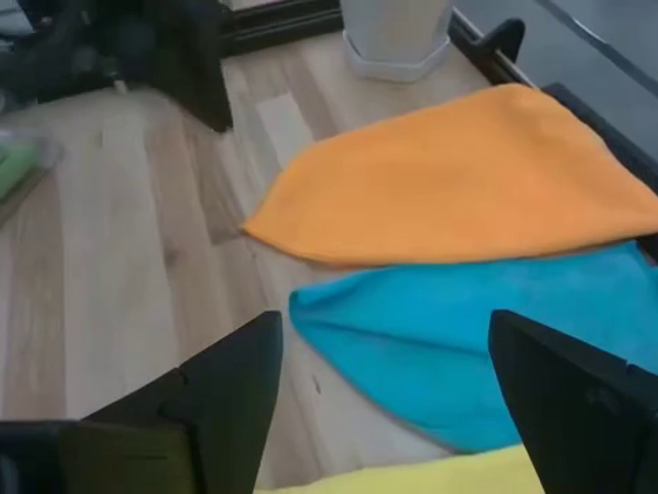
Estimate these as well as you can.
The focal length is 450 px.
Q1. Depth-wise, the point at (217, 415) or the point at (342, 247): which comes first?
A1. point at (217, 415)

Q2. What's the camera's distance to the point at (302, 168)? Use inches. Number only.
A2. 17.9

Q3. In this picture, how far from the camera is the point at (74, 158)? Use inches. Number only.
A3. 19.4

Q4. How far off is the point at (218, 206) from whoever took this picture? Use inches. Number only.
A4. 17.3

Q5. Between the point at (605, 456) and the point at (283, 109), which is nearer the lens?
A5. point at (605, 456)

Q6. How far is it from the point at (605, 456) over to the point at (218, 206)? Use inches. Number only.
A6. 16.1

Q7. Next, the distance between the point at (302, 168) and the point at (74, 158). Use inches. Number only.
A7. 10.0

